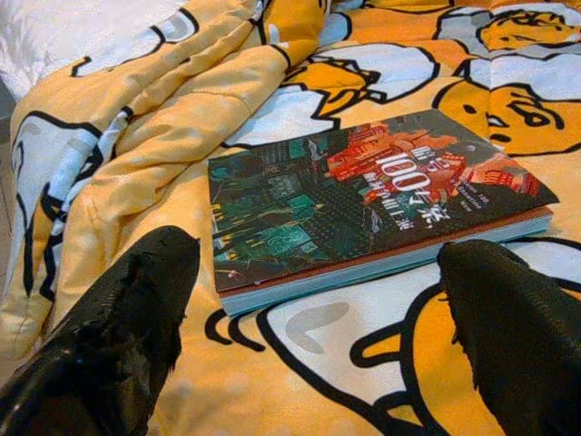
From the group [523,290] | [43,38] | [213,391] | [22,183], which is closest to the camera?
[523,290]

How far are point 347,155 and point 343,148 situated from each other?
0.011m

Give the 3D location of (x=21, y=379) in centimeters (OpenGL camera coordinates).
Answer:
(-3.8, -2.3, -5.2)

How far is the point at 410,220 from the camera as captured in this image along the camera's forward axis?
0.217 meters

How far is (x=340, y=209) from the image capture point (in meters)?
0.235

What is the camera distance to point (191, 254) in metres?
0.097

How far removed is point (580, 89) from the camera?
13.41 inches

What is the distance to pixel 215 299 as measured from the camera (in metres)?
0.216

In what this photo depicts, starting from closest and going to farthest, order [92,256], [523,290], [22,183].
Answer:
[523,290], [92,256], [22,183]

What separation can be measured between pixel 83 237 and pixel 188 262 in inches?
6.89

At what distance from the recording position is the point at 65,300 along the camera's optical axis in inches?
8.66

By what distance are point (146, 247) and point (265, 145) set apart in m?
0.247

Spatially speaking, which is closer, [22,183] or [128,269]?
[128,269]

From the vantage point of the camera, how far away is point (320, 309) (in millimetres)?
200

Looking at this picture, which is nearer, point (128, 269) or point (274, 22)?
point (128, 269)

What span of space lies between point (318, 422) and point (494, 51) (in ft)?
1.426

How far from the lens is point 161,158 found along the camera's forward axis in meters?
0.274

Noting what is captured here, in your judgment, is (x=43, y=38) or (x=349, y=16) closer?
(x=349, y=16)

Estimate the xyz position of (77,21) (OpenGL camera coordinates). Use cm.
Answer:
(-37.4, 33.8, -63.5)

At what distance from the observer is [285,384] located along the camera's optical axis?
17.6cm

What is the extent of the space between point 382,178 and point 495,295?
0.181 m

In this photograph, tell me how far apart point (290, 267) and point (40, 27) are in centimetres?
76.1

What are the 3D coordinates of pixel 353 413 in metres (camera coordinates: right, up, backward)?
(0.028, -0.089, -0.162)
